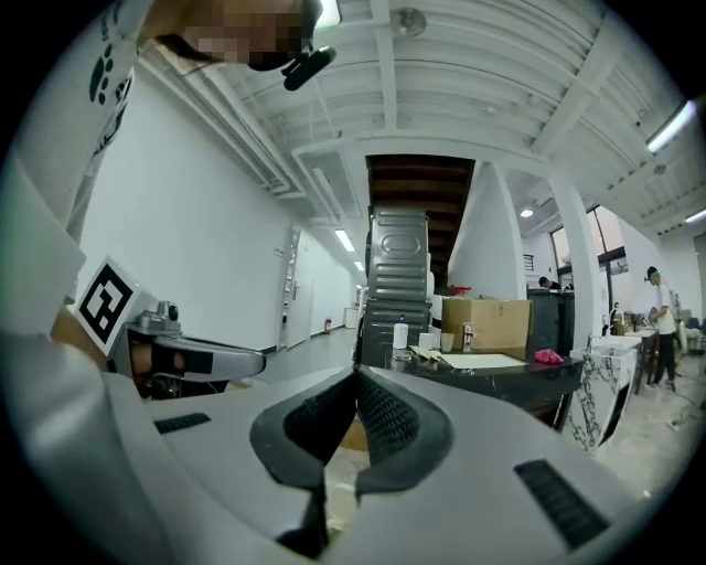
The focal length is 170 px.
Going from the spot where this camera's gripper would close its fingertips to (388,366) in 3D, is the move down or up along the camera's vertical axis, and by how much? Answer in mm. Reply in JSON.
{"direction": "down", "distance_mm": 261}

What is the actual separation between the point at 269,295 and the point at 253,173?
5.536ft

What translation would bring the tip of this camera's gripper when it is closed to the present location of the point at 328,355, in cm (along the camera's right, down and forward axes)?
(-42.3, 105.4, 241.3)

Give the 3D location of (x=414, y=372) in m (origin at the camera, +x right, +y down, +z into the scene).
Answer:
(0.213, 0.315, 0.553)

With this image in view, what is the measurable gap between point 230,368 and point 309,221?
3.487m

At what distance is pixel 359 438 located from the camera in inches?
38.36

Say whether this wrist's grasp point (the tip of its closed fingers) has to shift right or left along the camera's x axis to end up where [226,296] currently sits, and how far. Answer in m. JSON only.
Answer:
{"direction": "left", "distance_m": 1.407}

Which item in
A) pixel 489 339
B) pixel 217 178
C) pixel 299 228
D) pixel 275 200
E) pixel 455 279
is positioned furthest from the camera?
pixel 299 228

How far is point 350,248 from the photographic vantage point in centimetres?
395.4

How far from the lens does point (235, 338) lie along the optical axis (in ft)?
5.533

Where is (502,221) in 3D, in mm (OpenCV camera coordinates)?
(1456, -640, 1289)

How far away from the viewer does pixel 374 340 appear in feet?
4.319

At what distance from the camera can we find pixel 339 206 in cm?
255.9

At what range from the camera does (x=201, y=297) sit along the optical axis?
1.275 meters

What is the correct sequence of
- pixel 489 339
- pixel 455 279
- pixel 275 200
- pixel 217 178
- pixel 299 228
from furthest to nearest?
1. pixel 299 228
2. pixel 455 279
3. pixel 275 200
4. pixel 217 178
5. pixel 489 339

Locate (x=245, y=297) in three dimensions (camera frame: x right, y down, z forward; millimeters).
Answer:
(-1361, 144, 1862)

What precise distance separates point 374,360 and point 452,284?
82.85 inches

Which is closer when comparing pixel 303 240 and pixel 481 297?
pixel 481 297

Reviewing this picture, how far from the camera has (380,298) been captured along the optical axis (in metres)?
1.352

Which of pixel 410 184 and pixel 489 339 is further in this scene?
pixel 410 184

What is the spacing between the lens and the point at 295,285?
281.2 cm

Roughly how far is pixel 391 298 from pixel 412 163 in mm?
1630

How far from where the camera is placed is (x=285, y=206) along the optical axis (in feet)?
8.165

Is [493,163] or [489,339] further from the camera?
[493,163]

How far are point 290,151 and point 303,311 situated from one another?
8.745 feet

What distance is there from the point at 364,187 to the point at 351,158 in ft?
1.767

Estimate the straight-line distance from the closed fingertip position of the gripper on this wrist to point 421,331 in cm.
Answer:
129.2
